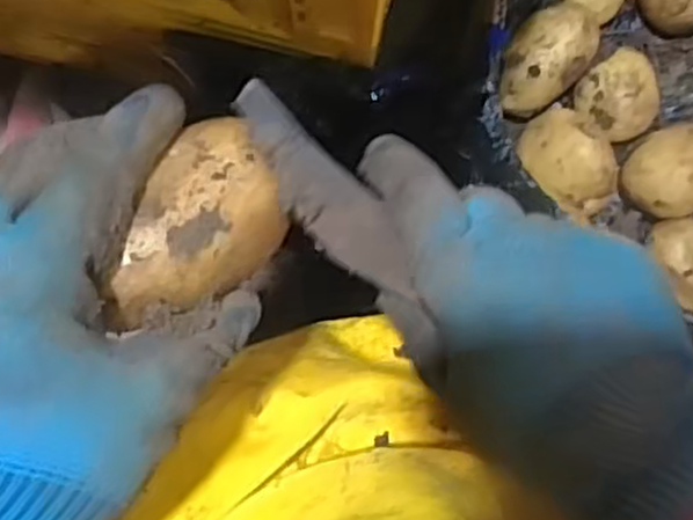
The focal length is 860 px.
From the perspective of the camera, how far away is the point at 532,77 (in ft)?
2.196

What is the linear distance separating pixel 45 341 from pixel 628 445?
0.539 feet

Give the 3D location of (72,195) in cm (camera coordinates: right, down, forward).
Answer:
(-7.8, -1.9, 25.6)

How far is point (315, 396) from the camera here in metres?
0.398

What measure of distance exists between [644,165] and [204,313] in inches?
19.11

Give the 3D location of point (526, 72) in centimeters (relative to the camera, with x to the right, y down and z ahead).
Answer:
(14.3, -14.9, 66.9)

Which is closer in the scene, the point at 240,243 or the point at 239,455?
the point at 240,243

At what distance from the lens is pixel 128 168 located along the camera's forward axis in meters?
0.272

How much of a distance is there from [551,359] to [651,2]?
552 mm

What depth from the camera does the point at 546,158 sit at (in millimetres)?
658

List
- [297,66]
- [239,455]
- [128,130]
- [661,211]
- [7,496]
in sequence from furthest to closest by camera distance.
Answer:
[661,211] → [297,66] → [239,455] → [128,130] → [7,496]

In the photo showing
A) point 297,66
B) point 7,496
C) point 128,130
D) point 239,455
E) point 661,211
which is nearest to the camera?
point 7,496

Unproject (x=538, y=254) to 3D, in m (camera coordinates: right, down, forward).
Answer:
(0.062, -0.002, 0.276)

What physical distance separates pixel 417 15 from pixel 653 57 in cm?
21.0

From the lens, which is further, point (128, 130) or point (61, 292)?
point (128, 130)

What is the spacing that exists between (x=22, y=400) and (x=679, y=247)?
555 millimetres

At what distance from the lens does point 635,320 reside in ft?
0.872

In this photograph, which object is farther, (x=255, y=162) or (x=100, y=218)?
(x=255, y=162)

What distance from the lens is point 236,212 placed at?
28.9cm

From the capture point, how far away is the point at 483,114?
0.455 metres

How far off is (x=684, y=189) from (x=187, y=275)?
0.497 metres

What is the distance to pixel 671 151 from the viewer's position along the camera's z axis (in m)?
0.662

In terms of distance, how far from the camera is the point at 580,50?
0.667 meters
